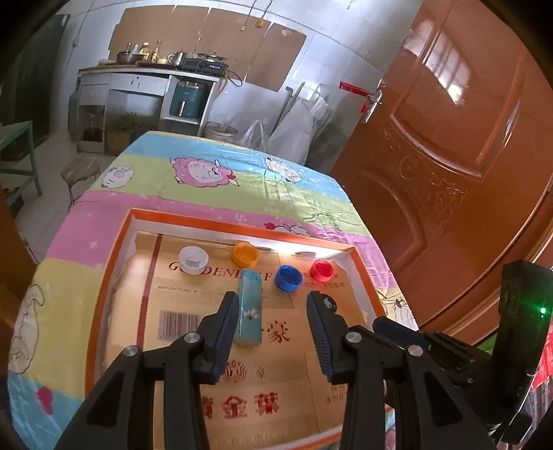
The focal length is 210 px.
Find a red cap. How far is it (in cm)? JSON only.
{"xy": [321, 271], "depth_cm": 27.2}
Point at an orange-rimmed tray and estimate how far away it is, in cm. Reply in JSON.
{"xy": [273, 397], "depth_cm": 14.7}
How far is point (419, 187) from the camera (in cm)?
55.1
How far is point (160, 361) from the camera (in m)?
0.064
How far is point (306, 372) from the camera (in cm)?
17.3
